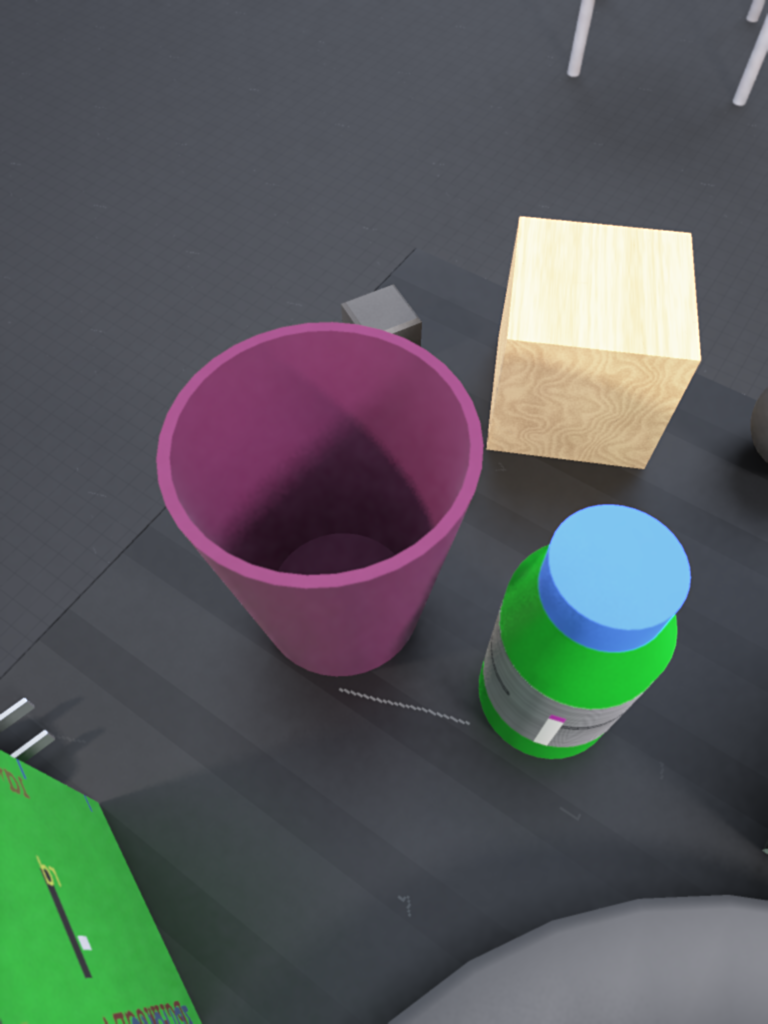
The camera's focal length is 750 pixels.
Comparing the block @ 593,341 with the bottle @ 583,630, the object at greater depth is the block.
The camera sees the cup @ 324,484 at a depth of 9.5 inches.
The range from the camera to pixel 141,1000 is 6.3 inches.
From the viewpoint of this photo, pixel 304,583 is 6.1 inches away.
